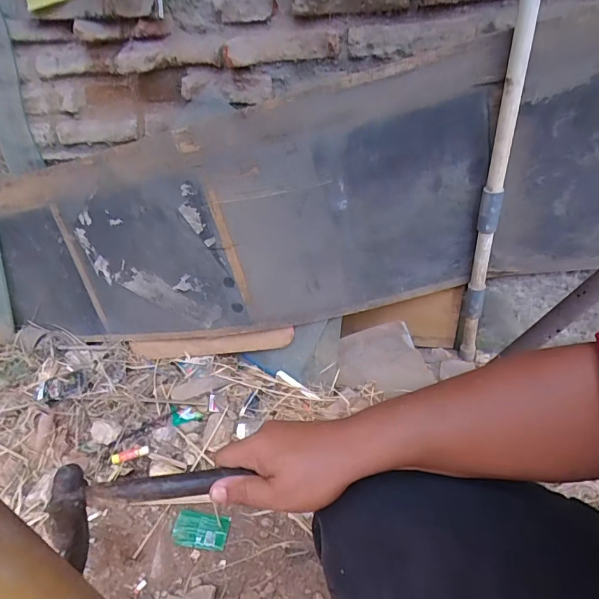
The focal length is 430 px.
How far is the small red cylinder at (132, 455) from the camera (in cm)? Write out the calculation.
Edge pixels: (110, 461), (149, 448)
True size: about 8.5 cm
Apparent size = sqrt((149 - 110)^2 + (461 - 448)^2) = 41 px
Distance = focal length * true size / apparent size = 430 * 8.5 / 41 = 89.1 cm
